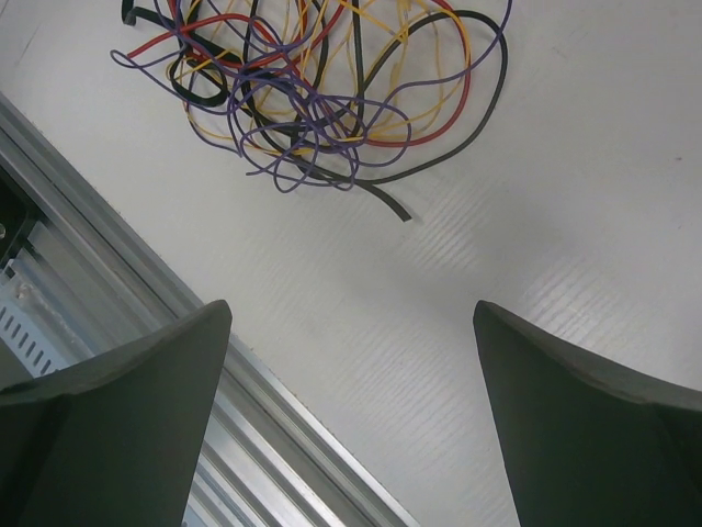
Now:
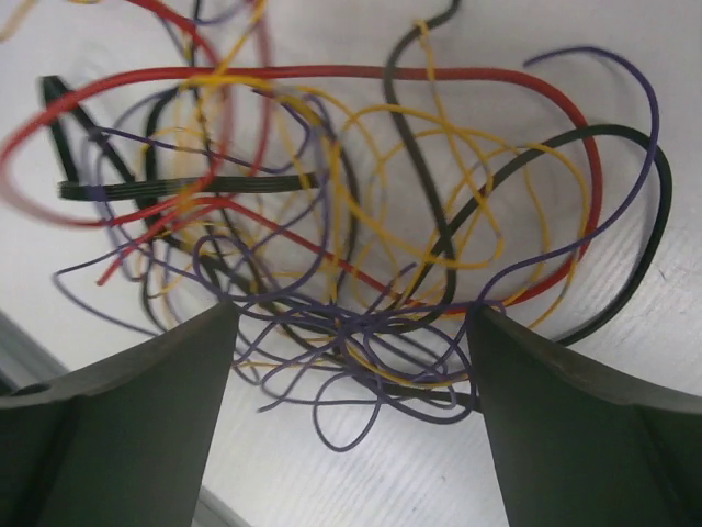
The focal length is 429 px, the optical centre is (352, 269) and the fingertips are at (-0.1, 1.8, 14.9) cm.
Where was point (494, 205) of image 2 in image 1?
[410, 42]
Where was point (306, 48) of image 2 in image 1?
out of view
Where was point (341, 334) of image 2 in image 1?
[303, 105]
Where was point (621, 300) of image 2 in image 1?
[475, 132]
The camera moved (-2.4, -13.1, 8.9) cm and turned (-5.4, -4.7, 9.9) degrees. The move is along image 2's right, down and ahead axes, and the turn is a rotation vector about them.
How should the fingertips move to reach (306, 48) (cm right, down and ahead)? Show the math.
Match in image 1: out of view, so can't triangulate
Depth ≈ 17.0 cm
Right of the camera = (x − centre x) × depth ÷ focal length = (306 − 352) × 17.0 ÷ 429 = -1.8 cm
Down from the camera = (y − centre y) × depth ÷ focal length = (48 − 269) × 17.0 ÷ 429 = -8.8 cm
Offset = (right, down, depth) − fingertips = (-1.8, -8.8, 17.0) − (-0.1, 1.8, 14.9) = (-1.7, -10.6, 2.1) cm
Would the fingertips close on that exact spot? no
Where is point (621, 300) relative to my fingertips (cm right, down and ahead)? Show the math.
Match in image 1: (475, 132)
Lens distortion: small
Without the rotation = (475, 132) rotated by (5.4, 4.7, -9.9) degrees = (489, 58)
Shift in y = 58 − 300 = -242 px
Pixels from centre = 58 − 269 = -211 px
Depth = (focal length × move down − pixels from centre × move ahead) ÷ shift = (429 × (-13.1) − (-211) × 8.9) ÷ (-242) = (-5619.9 − (-1877.9)) ÷ (-242) = -3742 ÷ (-242) = 15.5 cm
Right of the camera = (x − centre x) × depth ÷ focal length = (621 − 352) × 15.5 ÷ 429 = 9.7 cm
Down from the camera = (y − centre y) × depth ÷ focal length = (300 − 269) × 15.5 ÷ 429 = 1.1 cm
Offset = (right, down, depth) − fingertips = (9.7, 1.1, 15.5) − (-0.1, 1.8, 14.9) = (9.8, -0.7, 0.6) cm
Would the fingertips close on that exact spot? no
